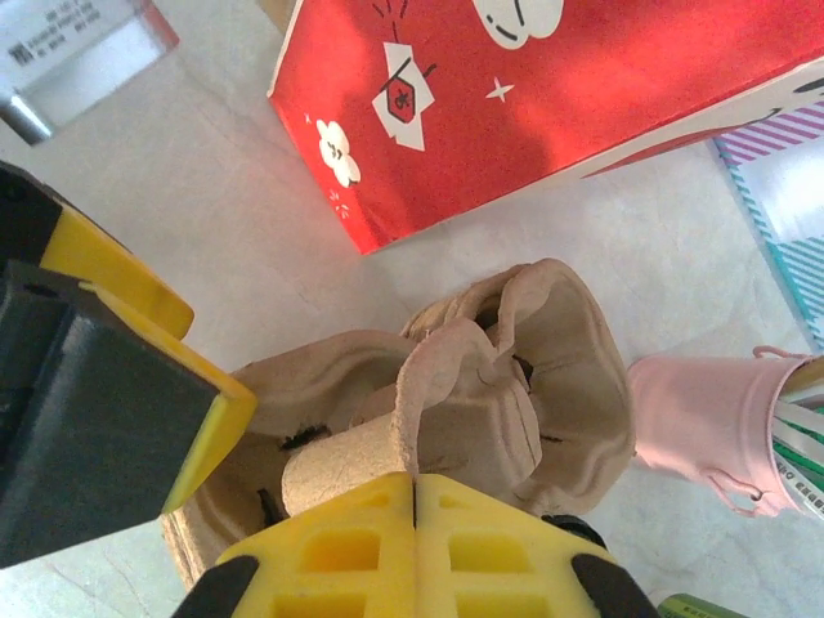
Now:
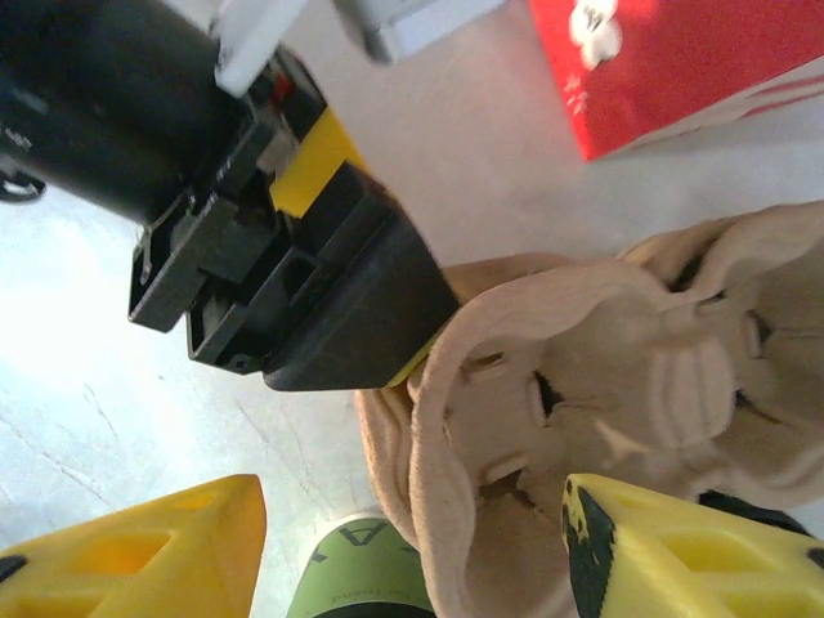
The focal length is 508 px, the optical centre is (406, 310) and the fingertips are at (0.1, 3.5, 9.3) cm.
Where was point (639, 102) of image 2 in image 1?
[385, 217]
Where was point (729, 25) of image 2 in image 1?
[432, 166]
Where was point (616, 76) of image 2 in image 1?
[363, 195]
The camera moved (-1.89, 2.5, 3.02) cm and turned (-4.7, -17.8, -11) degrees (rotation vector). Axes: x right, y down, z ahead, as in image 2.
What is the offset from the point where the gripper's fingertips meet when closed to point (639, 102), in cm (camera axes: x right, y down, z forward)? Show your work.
Same point in image 1: (385, 217)
Lens distortion: small
With the camera's turn undone = (385, 217) rotated by (4.7, 17.8, 11) degrees = (570, 182)
Parallax in y = 182 − 102 = 80 px
Pixels from centre = 182 − 310 = -128 px
Depth = (focal length × move down − pixels from centre × move ahead) ÷ parallax = (508 × 2.5 − (-128) × 3.02) ÷ 80 = (1270 − (-386.56)) ÷ 80 = 1656.56 ÷ 80 = 20.7 cm
Right of the camera ≈ 9.7 cm
Down from the camera ≈ -8.6 cm
Offset = (right, down, depth) − fingertips = (9.7, -8.6, 20.7) − (0.1, 3.5, 9.3) = (9.6, -12.1, 11.4) cm
If I closed now, would that point be between the fingertips? no
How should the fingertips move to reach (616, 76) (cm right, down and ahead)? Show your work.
Same point in image 1: (363, 195)
Lens distortion: small
With the camera's turn undone = (363, 195) rotated by (4.7, 17.8, 11) degrees = (551, 155)
Parallax in y = 155 − 76 = 79 px
Pixels from centre = 155 − 310 = -155 px
Depth = (focal length × move down − pixels from centre × move ahead) ÷ parallax = (508 × 2.5 − (-155) × 3.02) ÷ 79 = (1270 − (-468.1)) ÷ 79 = 1738.1 ÷ 79 = 22.0 cm
Right of the camera ≈ 9.2 cm
Down from the camera ≈ -10.3 cm
Offset = (right, down, depth) − fingertips = (9.2, -10.3, 22.0) − (0.1, 3.5, 9.3) = (9.1, -13.8, 12.7) cm
If I closed now, would that point be between the fingertips? no
